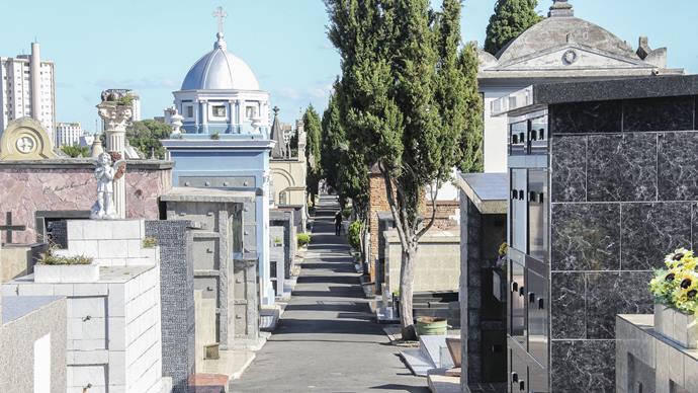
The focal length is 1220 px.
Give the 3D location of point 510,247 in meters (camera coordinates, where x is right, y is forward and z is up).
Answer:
(2.01, 15.20, -0.64)

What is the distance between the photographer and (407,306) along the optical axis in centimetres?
3077

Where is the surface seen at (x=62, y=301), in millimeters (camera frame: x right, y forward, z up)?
(-3001, 12750, -1096)

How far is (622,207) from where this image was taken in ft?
40.3

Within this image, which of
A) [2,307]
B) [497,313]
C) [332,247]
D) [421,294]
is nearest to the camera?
[2,307]

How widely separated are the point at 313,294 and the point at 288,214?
6385 mm

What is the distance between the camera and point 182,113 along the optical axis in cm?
3909

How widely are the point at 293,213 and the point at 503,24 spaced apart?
14.4 meters

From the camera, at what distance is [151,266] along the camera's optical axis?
57.8ft

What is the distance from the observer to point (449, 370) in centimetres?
2300

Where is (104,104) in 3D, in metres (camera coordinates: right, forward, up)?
(-4.32, 21.53, 1.62)

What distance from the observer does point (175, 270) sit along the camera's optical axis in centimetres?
1933

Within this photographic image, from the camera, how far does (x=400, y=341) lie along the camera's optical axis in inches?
1188

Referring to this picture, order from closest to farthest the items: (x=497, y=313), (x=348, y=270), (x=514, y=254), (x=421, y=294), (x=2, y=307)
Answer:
(x=2, y=307) < (x=514, y=254) < (x=497, y=313) < (x=421, y=294) < (x=348, y=270)

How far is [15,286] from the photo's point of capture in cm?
1477

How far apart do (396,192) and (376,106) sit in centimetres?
530

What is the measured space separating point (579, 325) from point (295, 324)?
2247 centimetres

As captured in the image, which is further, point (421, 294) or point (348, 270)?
point (348, 270)

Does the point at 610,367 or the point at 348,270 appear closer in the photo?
the point at 610,367

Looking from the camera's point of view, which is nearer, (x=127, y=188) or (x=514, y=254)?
(x=514, y=254)

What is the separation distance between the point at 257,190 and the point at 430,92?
8.84 m

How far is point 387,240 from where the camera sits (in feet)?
122

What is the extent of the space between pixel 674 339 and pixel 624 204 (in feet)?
8.16
